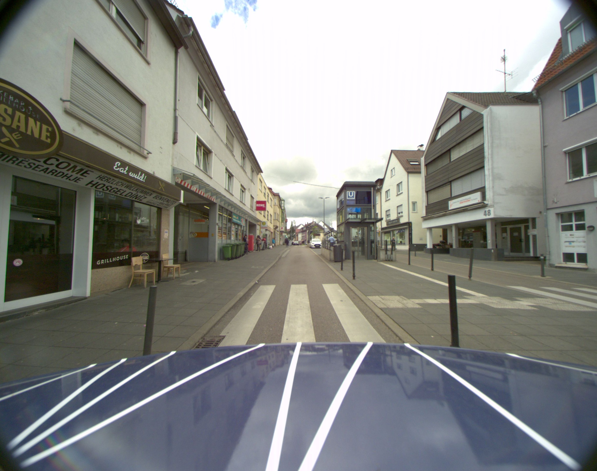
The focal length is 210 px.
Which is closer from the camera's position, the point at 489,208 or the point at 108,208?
the point at 108,208

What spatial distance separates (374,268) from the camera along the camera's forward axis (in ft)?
35.2

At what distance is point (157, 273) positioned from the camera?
6.52 m

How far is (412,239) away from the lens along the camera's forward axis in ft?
78.8

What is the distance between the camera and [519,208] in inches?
531

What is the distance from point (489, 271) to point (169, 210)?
14.9 m

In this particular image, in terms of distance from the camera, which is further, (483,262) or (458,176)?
(458,176)

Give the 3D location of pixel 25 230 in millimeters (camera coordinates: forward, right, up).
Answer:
(6874, -8984, 236)

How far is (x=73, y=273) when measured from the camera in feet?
15.2

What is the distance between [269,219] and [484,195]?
84.0ft

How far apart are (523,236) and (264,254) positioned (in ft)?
62.2

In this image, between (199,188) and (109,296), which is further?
(199,188)

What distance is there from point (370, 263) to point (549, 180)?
9679 millimetres

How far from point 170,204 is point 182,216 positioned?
202 inches

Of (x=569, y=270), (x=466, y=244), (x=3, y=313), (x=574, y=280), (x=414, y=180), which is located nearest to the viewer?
(x=3, y=313)

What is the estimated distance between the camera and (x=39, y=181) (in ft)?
12.4

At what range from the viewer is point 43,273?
13.7 ft

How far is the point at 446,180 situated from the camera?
60.0 ft

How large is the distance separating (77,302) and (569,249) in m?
18.5

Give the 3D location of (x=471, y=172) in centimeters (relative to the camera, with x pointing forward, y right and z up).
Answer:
(1540, 1265, 482)

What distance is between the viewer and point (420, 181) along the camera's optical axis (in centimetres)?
2445

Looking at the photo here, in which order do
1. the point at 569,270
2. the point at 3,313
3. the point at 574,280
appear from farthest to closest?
the point at 569,270, the point at 574,280, the point at 3,313

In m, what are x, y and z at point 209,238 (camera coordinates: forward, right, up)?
(11.89, -5.11, -0.04)
